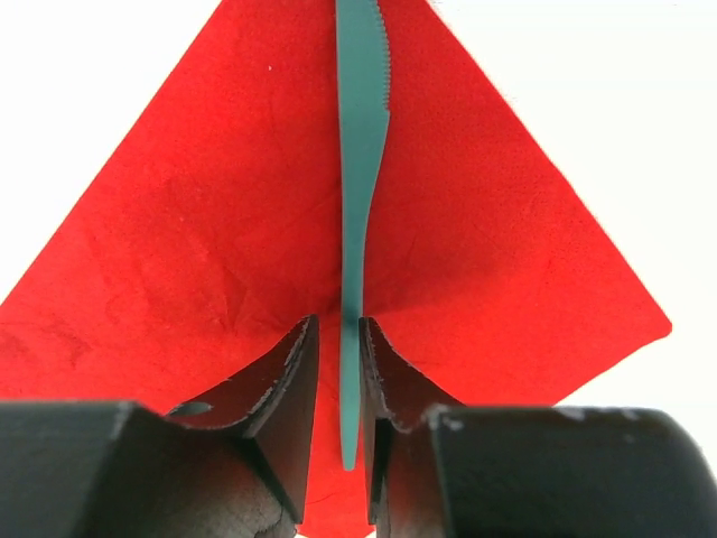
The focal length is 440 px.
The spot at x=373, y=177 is 0 millimetres above the table.
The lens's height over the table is 125 millimetres.
